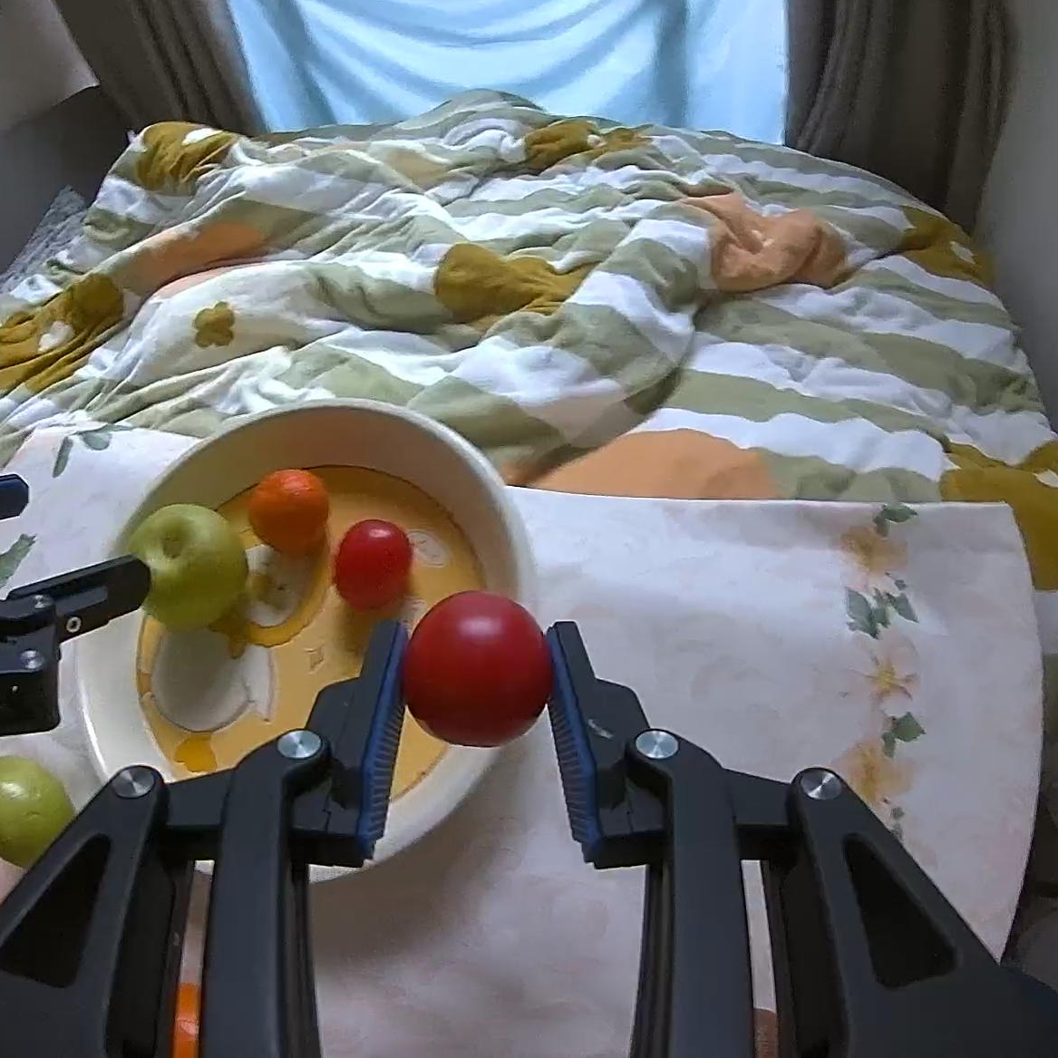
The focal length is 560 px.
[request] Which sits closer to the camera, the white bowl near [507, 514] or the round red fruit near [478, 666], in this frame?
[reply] the round red fruit
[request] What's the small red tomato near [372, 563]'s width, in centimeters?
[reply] 3.0 cm
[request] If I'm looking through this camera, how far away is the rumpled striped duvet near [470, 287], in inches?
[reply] 22.4 in
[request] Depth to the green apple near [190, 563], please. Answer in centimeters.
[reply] 19.4 cm
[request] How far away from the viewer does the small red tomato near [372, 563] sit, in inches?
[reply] 8.0 in
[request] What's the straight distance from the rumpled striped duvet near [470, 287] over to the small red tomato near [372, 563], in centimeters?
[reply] 44.5 cm
